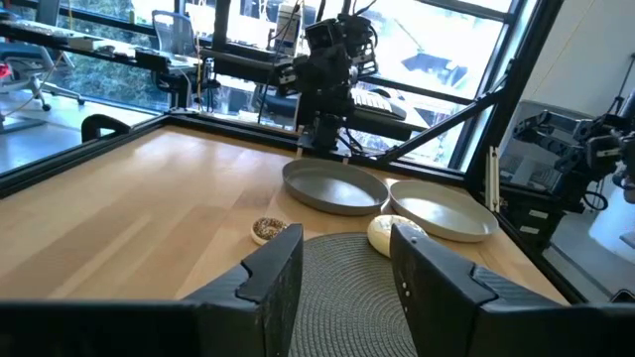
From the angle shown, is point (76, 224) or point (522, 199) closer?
point (76, 224)

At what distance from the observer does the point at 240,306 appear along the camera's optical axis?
0.05m

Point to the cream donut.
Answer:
(385, 235)

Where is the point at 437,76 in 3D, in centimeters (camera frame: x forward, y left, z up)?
(302.8, -110.3, 99.3)

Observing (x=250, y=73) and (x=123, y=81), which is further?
(x=123, y=81)

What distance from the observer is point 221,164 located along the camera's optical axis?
23.75 inches

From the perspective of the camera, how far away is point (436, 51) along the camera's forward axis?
294.3 centimetres

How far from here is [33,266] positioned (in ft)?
0.96

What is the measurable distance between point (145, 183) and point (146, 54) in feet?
6.68

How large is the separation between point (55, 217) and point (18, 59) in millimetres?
3988

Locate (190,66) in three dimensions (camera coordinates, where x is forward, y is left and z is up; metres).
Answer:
(2.273, 0.921, 0.817)

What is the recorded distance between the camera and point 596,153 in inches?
24.88

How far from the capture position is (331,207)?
499mm

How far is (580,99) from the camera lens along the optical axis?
4.242 ft

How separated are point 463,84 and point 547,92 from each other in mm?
1874

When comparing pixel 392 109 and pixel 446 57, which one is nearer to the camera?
pixel 392 109

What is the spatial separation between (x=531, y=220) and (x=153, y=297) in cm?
77.7

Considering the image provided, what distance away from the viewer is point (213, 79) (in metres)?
1.26
